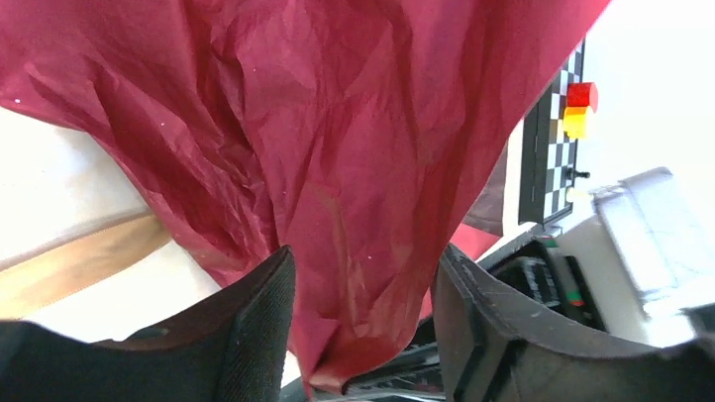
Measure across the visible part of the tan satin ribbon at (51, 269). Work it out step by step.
Physical size ≈ 2.1 cm
Opposite edges: (44, 253), (64, 297)
Size in the image = √((64 - 44)² + (297 - 253)²) = 48 px
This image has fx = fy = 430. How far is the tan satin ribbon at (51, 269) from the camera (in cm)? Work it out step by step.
Distance from the camera = focal length × physical size / size in the image = 430 × 2.1 / 48 = 18.8 cm
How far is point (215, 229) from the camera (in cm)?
21.1
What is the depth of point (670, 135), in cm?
67.5
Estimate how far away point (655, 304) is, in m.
0.120
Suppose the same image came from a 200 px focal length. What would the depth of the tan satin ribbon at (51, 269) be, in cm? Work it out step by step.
Distance from the camera = focal length × physical size / size in the image = 200 × 2.1 / 48 = 8.8 cm
